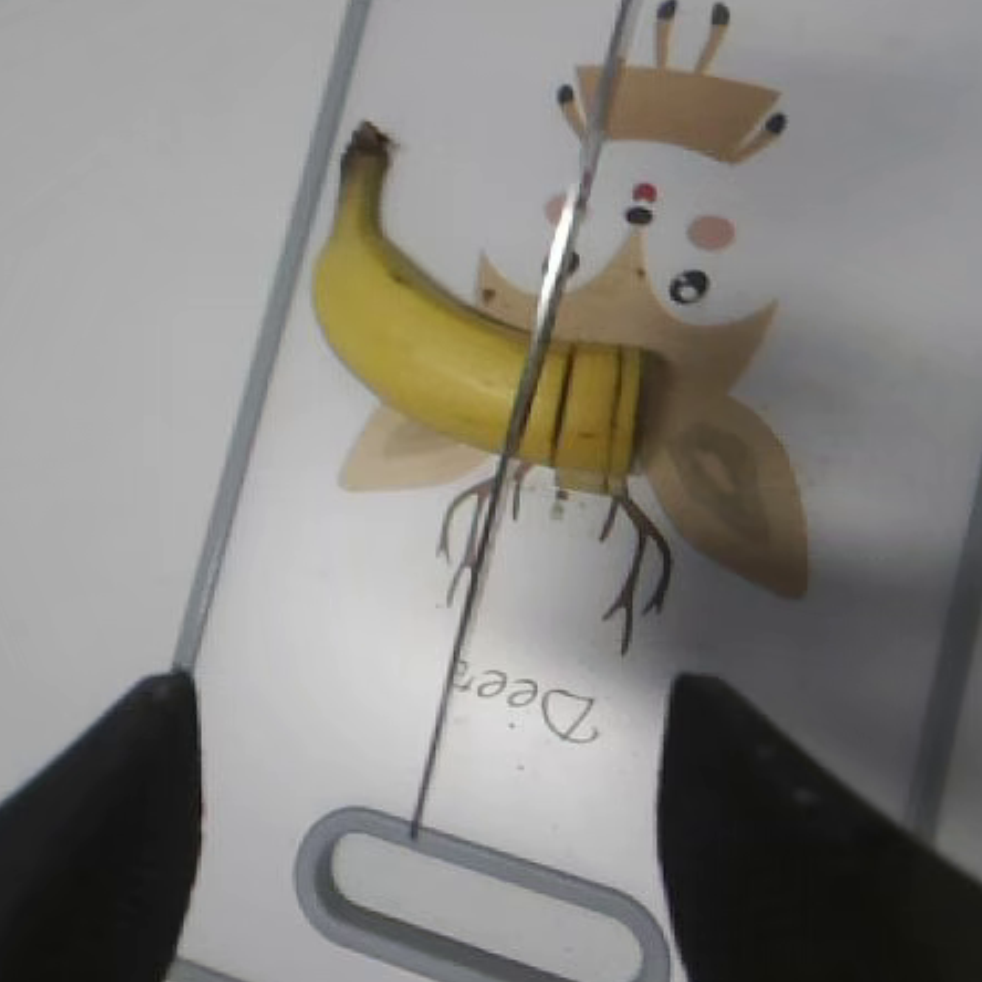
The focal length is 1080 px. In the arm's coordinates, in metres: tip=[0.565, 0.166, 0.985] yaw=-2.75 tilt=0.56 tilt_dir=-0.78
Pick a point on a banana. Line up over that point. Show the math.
Banana: pixel (436, 359)
Going straight down, the gripper lands at: (582, 691)
Offset right in the image ≈ -0.034 m
Offset up in the image ≈ 0.090 m
Image right, in the arm's axes = (cos(yaw), sin(yaw)) = (cos(-2.75), sin(-2.75)) = (-0.924, -0.382)
Image up, in the arm's axes = (-sin(yaw), cos(yaw)) = (0.382, -0.924)
Move = offset right × image right + offset up × image up = -0.034 × (-0.924, -0.382) + 0.090 × (0.382, -0.924) = (0.066, -0.070) m
Target = tip + move = (0.565, 0.166) + (0.066, -0.070) = (0.631, 0.096) m
Length of the move = √(0.066² + (-0.070)²) = 0.096 m
Lined up before moving (within 0.02 m)? 0.096 ≥ 0.02, so no
